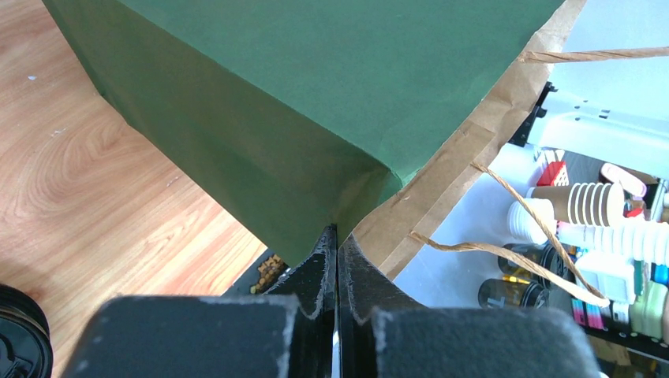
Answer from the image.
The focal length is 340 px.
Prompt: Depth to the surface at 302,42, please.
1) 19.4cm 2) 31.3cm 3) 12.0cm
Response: 3

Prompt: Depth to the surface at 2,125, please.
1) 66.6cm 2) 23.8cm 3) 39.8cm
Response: 2

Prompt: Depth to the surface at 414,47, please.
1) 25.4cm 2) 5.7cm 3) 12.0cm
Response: 3

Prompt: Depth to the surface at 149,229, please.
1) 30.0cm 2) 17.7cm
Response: 1

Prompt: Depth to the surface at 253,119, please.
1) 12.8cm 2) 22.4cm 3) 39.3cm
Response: 1

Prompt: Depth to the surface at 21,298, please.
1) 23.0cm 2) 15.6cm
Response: 1

